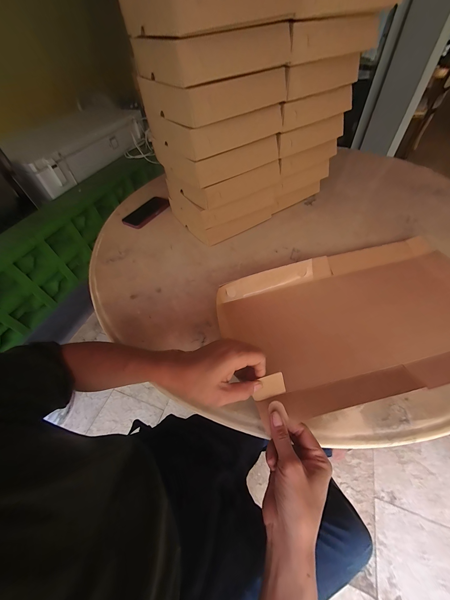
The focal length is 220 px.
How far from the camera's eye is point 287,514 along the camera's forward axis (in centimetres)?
23.1

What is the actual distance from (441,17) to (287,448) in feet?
6.312

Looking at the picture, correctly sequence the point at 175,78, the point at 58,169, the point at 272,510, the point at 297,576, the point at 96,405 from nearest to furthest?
the point at 297,576 → the point at 272,510 → the point at 175,78 → the point at 96,405 → the point at 58,169

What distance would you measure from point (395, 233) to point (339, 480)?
0.924 meters

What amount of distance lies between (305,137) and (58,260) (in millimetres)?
1506

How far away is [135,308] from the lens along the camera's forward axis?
1.619ft

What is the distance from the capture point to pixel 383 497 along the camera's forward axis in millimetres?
818

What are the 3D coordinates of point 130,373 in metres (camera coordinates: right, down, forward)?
(-0.137, 0.106, 0.317)

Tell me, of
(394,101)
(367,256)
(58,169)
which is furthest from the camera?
(58,169)

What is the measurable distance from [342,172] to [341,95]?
0.210 m

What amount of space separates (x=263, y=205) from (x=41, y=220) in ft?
4.568

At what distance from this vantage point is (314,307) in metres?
0.478

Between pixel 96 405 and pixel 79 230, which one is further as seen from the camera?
pixel 79 230

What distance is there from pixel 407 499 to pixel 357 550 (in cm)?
61.2

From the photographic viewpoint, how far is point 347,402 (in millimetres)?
314

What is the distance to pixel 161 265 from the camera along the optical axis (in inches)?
22.69

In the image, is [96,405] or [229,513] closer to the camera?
[229,513]

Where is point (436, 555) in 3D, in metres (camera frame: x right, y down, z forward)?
(0.708, 0.856, 0.731)

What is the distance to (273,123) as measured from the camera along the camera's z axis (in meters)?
0.485

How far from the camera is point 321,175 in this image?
67.5 centimetres

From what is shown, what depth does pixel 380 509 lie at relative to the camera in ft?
2.629

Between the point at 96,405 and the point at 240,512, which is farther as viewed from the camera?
the point at 96,405

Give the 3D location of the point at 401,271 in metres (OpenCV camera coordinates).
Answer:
(0.423, -0.067, 0.522)
